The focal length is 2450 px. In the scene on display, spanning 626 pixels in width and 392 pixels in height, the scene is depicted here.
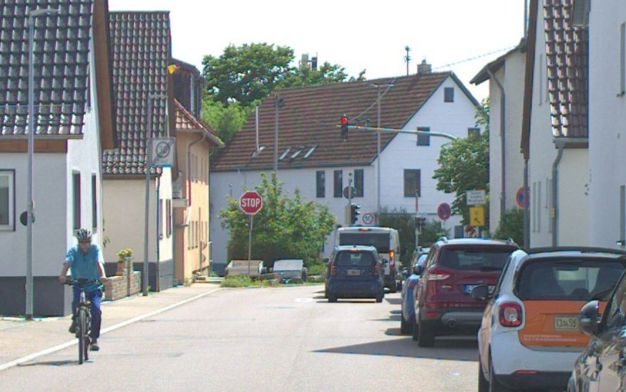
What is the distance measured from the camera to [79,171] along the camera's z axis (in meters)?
53.4

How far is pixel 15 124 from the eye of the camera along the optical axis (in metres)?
53.5

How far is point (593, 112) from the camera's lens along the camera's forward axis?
52.6 metres

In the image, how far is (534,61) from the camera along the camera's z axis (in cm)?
7029

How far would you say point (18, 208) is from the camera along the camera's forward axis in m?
53.9

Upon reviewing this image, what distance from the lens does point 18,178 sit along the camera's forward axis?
177ft

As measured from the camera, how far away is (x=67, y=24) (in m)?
55.3

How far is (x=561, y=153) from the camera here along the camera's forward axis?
57.9 meters

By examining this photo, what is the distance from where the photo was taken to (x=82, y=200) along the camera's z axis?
2104 inches
